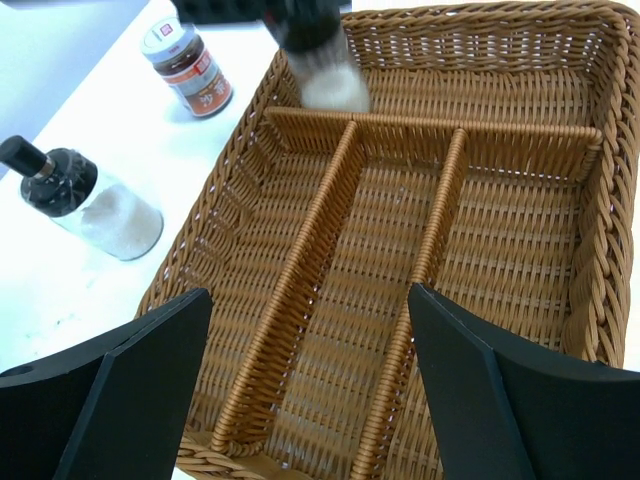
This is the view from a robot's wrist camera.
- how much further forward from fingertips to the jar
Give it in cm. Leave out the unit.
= 32.5
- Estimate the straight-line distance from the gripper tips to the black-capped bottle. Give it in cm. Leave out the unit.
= 27.2
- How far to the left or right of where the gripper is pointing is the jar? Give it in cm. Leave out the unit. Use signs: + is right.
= -13.5
